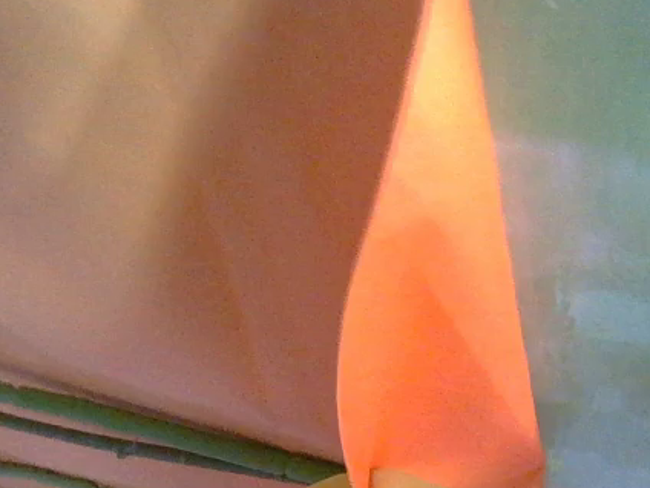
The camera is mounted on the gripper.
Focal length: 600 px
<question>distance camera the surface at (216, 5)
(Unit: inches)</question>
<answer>2.8 in</answer>
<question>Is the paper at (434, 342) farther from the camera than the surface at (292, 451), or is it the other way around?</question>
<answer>the surface at (292, 451)</answer>
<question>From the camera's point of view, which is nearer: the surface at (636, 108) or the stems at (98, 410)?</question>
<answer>the surface at (636, 108)</answer>
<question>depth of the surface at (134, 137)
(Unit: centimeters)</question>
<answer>8.9 cm</answer>
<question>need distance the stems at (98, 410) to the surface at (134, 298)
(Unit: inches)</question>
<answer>2.4 in</answer>
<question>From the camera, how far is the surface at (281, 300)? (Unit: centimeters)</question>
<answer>10.3 cm</answer>
